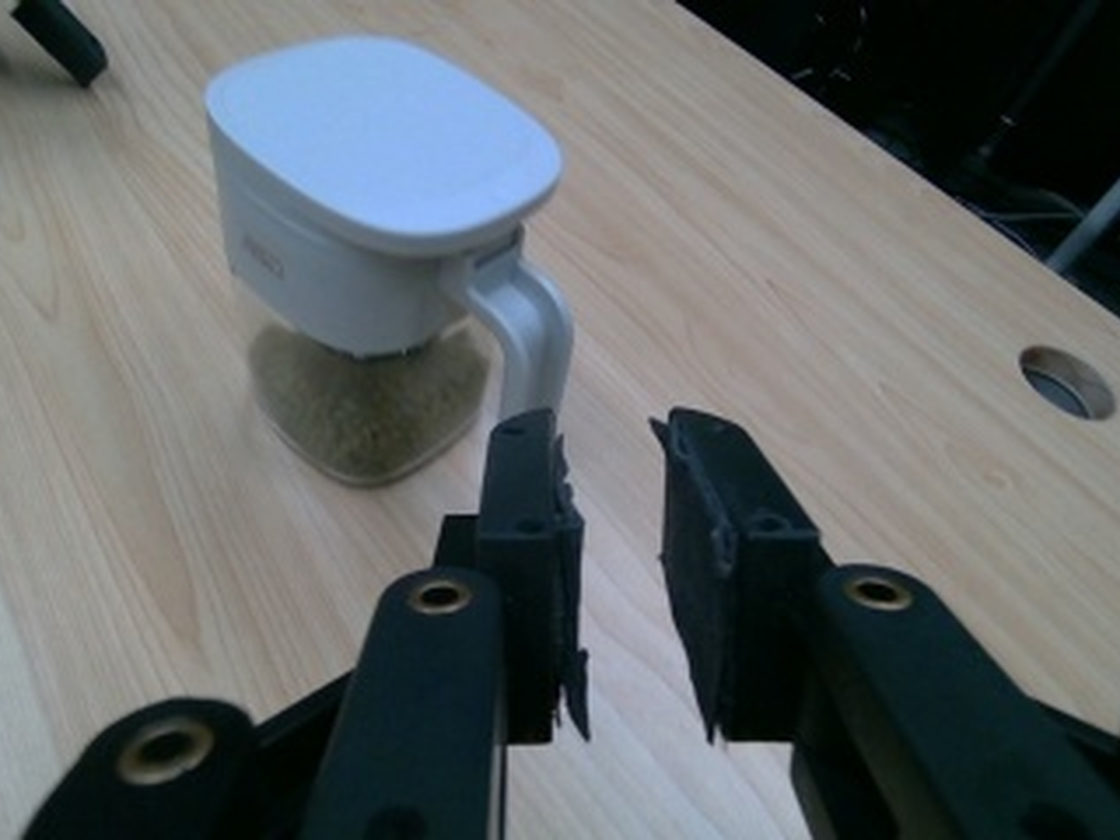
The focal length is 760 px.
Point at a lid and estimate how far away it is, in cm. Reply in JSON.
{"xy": [397, 152], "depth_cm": 19.1}
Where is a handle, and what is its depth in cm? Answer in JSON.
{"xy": [491, 281], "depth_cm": 19.8}
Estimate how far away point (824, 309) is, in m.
0.377
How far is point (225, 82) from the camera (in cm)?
19.6
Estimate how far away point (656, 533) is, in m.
0.273
